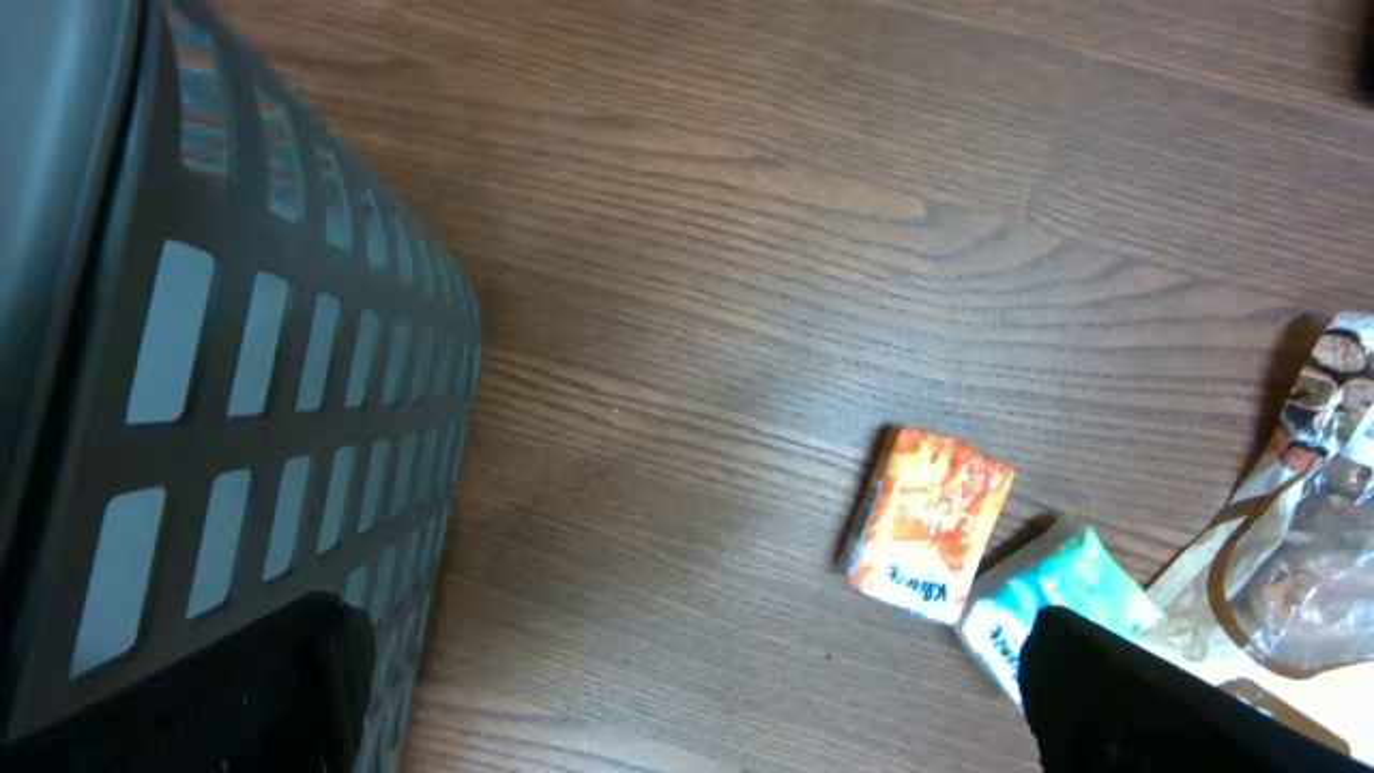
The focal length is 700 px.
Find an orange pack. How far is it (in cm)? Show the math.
Position in the image: (937, 486)
Edge pixels: (893, 603), (957, 441)
Size in pixels = √((957 − 893)² + (603 − 441)²) = 174 px
Actual size ≈ 7.6 cm
Depth = focal length × actual size / size in pixels = 700 × 7.6 / 174 = 30.6 cm
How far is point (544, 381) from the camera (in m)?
0.34
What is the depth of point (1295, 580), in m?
0.30
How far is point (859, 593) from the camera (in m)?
0.33
